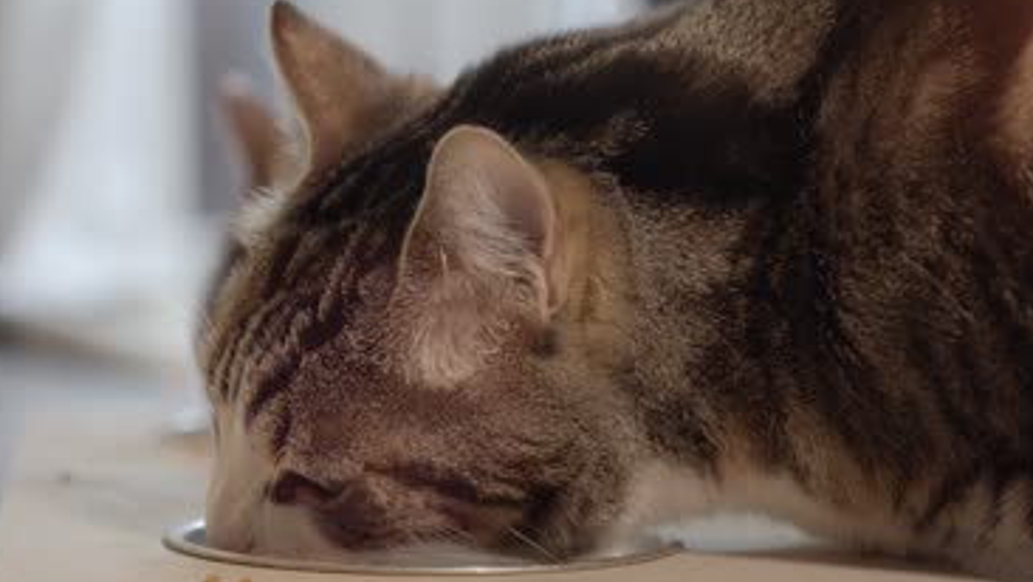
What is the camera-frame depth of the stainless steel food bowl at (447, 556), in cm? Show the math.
Edge pixels: (163, 540), (666, 556)
True size parallel to the image plane ≈ 12.9 cm
Apparent size = √((666 − 163)² + (556 − 540)²) = 503 px
Focal length ≈ 3440 px
Depth = focal length × true size ÷ apparent size = 3440 × 12.9 ÷ 503 = 88.2 cm
